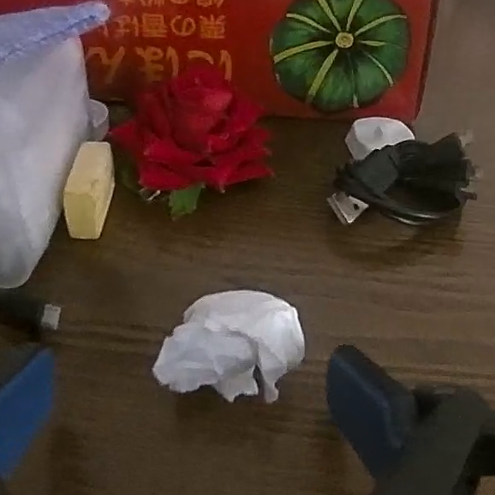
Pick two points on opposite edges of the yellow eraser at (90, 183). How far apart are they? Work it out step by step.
Physical size ≈ 3.7 cm
Edge pixels: (75, 238), (102, 142)
Apparent size = √((102 - 75)² + (238 - 142)²) = 100 px
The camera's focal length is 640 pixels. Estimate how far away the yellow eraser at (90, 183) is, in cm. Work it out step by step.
Distance = focal length · physical size / apparent size = 640 · 3.7 / 100 = 23.7 cm
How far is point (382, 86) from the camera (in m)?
0.266
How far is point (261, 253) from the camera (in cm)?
22.1
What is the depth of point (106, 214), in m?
0.235
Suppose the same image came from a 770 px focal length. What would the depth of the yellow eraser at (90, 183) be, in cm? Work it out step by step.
Distance = focal length · physical size / apparent size = 770 · 3.7 / 100 = 28.5 cm
